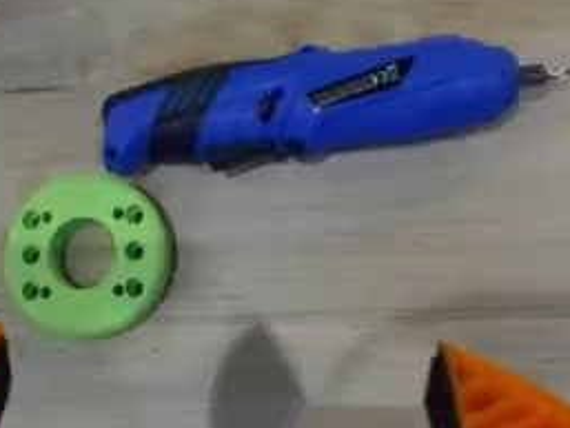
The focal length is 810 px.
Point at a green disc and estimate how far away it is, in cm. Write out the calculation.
Pixel: (96, 311)
Edges: (5, 257), (171, 257)
Span in pixels = 171 - 5 = 166 px
Actual span ~ 9.1 cm
Depth = focal length * actual span / span in pixels = 810 * 9.1 / 166 = 44.4 cm
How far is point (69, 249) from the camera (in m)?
0.446
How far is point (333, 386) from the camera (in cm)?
41.2
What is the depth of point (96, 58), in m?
0.454
